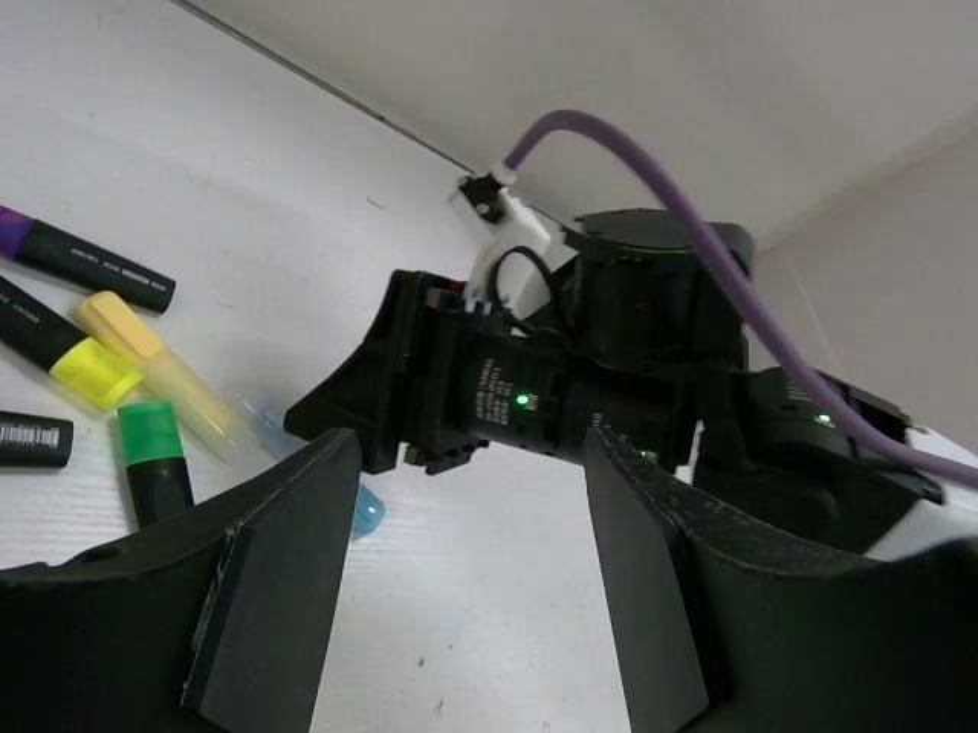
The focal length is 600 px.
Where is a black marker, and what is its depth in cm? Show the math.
Location: (35, 442)
Endpoints: (35, 465), (37, 415)
Size in the image = sqrt((37 - 35)^2 + (465 - 415)^2) = 50 px
Physical size ≈ 2.3 cm
Depth = focal length * physical size / size in the image = 600 * 2.3 / 50 = 27.6 cm
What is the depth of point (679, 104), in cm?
65.5
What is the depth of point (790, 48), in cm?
60.7
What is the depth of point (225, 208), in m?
0.411
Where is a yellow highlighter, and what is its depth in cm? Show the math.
Location: (103, 313)
Endpoints: (87, 298), (248, 459)
Size in the image = sqrt((248 - 87)^2 + (459 - 298)^2) = 228 px
Physical size ≈ 11.7 cm
Depth = focal length * physical size / size in the image = 600 * 11.7 / 228 = 30.8 cm
